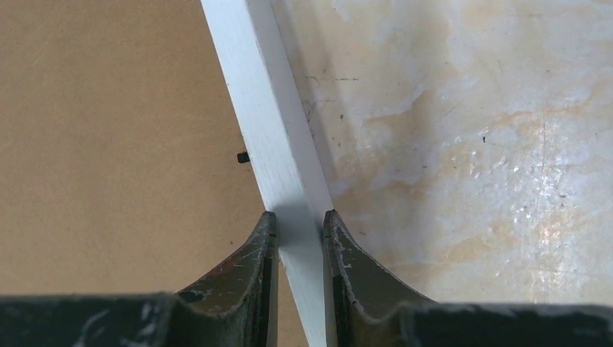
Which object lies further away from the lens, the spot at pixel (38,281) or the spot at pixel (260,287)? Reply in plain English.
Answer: That's the spot at pixel (38,281).
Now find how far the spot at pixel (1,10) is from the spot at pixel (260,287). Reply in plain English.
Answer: 21.3 centimeters
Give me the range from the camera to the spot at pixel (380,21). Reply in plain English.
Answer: 15.0 centimeters from the camera.
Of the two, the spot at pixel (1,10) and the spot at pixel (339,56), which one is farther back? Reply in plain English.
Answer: The spot at pixel (1,10) is farther.
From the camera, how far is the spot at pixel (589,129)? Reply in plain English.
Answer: Roughly 13.1 centimeters.
